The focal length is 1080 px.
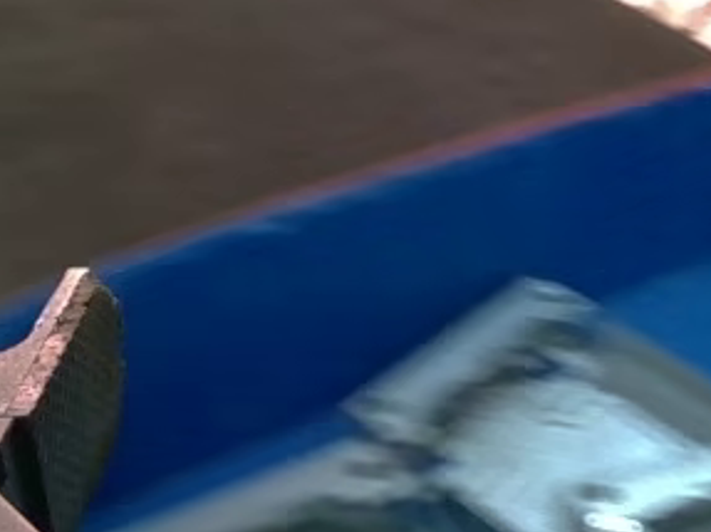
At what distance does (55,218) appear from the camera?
527mm

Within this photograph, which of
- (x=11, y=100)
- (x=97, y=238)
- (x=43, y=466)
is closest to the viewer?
(x=43, y=466)

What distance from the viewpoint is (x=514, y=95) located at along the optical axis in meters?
0.740

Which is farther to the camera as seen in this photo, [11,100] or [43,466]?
[11,100]

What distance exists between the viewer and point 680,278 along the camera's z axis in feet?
1.599

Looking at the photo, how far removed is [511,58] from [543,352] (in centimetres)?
42.5

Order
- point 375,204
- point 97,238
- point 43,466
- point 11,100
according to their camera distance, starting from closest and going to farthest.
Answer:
point 43,466 < point 375,204 < point 97,238 < point 11,100

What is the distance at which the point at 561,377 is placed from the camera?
0.421 metres

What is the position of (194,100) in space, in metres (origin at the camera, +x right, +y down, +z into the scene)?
(-0.097, -0.101, 0.660)

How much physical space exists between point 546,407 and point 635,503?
77 mm

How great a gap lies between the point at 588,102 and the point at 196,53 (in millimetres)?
271

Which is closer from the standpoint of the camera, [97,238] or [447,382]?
[447,382]

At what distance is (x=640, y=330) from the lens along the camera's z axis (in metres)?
0.456

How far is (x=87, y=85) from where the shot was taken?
65.0 cm

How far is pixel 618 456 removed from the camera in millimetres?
389

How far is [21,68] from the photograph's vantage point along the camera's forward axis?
0.657 m

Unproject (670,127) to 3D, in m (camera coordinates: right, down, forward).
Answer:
(0.129, -0.057, 0.437)

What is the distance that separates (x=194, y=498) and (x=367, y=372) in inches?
3.08

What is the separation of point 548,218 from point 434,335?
0.064m

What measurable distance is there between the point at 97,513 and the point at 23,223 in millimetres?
210

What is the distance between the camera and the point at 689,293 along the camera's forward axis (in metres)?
0.480

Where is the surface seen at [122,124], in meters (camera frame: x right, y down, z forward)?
(-0.132, -0.080, 0.617)
